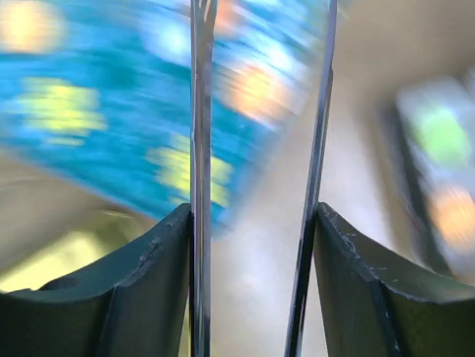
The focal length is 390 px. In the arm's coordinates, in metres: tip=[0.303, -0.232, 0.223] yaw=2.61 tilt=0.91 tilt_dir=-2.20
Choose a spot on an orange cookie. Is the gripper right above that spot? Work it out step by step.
Orange cookie: pixel (12, 25)
Spot straight below the gripper: (230, 190)
Offset right in the picture ≈ -0.186 m
Offset up in the picture ≈ 0.145 m
Picture right, in the arm's axes = (cos(yaw), sin(yaw)) = (cos(2.61), sin(2.61)) = (-0.862, 0.507)
Picture up, in the arm's axes = (-sin(yaw), cos(yaw)) = (-0.507, -0.862)
Move = offset right * picture right + offset up * picture up = -0.186 * (-0.862, 0.507) + 0.145 * (-0.507, -0.862) = (0.087, -0.219) m
Goal = tip + move = (0.303, -0.232) + (0.087, -0.219) = (0.390, -0.451) m
Length of the move = sqrt(0.087^2 + (-0.219)^2) = 0.236 m
Lined up (within 0.02 m)? 0.236 >= 0.02, so no
